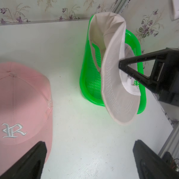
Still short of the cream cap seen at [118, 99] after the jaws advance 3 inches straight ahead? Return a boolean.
True
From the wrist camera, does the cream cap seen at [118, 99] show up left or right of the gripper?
The cream cap seen at [118, 99]? right.
